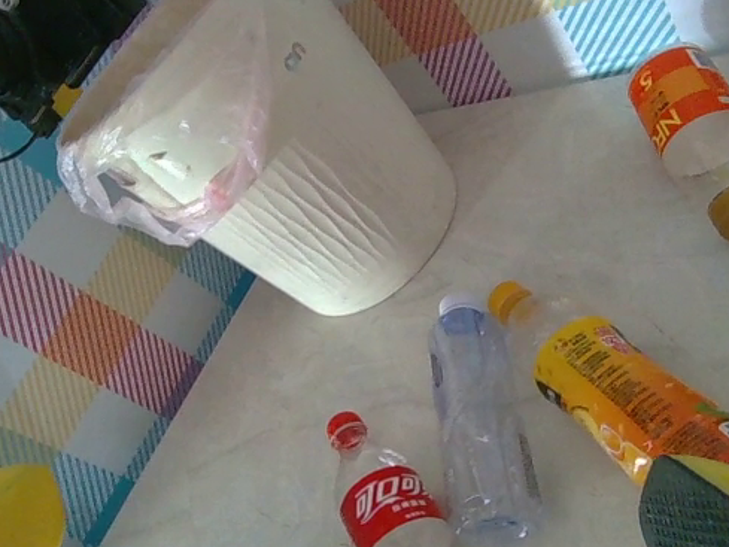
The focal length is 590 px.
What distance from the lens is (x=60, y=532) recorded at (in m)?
0.09

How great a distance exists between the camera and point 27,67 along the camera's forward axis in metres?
0.39

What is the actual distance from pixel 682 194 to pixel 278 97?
0.30 m

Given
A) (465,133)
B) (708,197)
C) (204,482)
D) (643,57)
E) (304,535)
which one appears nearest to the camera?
(708,197)

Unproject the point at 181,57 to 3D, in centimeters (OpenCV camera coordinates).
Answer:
(-12.2, -14.4, 38.2)

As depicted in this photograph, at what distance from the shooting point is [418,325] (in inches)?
20.98

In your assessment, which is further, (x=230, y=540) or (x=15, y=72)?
(x=230, y=540)

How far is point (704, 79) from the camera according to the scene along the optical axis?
407mm

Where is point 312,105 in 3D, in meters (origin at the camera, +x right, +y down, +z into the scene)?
(-0.040, -0.129, 0.445)

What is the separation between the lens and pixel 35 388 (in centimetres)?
66.3

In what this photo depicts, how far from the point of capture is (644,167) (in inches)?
18.53

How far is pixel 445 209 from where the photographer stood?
0.57m

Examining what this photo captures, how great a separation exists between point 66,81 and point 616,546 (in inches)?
18.80

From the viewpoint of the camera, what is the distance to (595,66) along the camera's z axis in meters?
0.56

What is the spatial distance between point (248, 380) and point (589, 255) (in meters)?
0.39

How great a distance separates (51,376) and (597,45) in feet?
2.24

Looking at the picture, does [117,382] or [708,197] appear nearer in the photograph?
[708,197]

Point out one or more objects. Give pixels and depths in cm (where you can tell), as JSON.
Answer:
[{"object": "clear blue-capped bottle", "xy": [483, 416]}, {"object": "red-labelled bottle", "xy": [394, 510], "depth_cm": 36.9}, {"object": "yellow bottle", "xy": [638, 394], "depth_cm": 31.2}, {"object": "bin", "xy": [334, 209], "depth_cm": 49.7}, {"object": "thin liner", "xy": [155, 187], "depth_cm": 45.6}]
